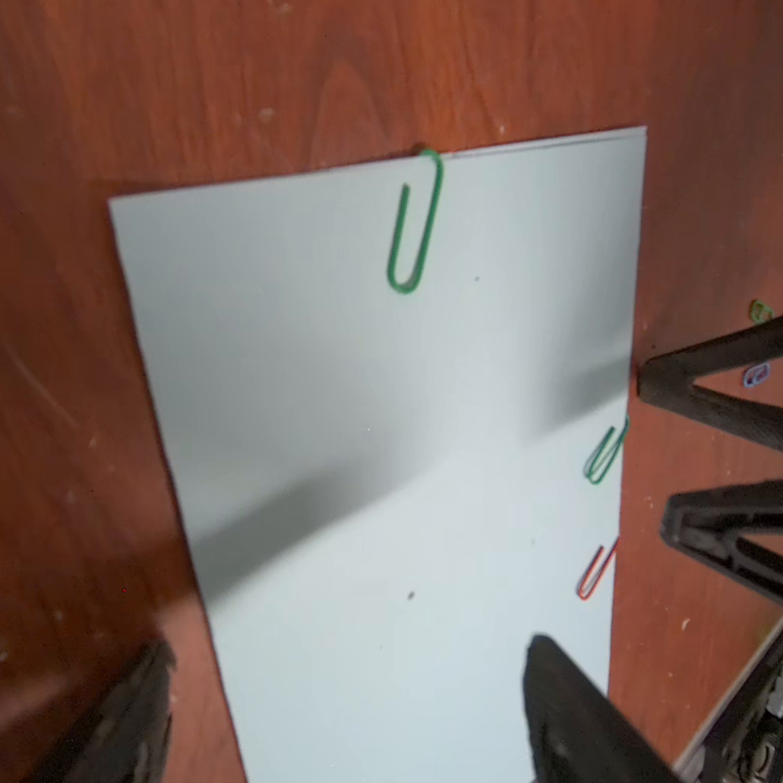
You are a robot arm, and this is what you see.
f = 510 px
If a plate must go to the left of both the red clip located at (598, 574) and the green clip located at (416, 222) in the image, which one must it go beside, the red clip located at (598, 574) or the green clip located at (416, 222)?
the green clip
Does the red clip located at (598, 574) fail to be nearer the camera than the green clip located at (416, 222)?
yes
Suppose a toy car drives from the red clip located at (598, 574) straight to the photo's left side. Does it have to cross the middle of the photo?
yes
